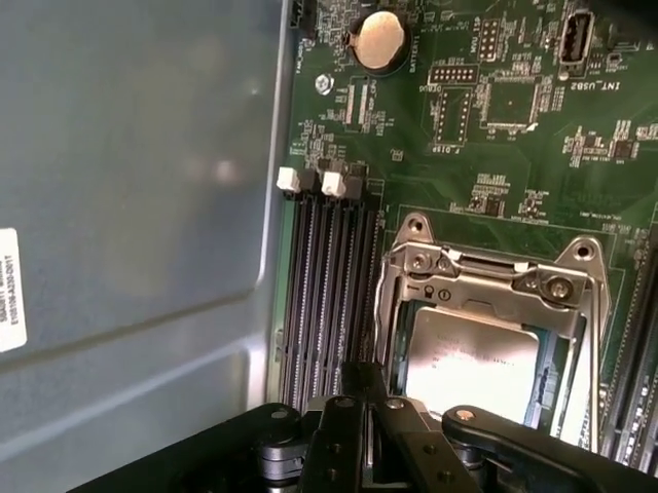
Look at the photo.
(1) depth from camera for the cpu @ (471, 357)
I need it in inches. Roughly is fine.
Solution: Roughly 6 inches from the viewpoint.
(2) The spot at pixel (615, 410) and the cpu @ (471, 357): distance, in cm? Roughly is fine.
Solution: The distance is about 5 centimetres.
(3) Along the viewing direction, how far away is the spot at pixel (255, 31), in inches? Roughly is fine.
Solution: Estimated at 6 inches.
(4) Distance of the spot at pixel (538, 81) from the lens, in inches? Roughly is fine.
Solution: The depth is 5 inches.
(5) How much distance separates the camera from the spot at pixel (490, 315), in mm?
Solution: Roughly 139 millimetres.
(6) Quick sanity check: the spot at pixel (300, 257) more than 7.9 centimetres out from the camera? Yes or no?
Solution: Yes
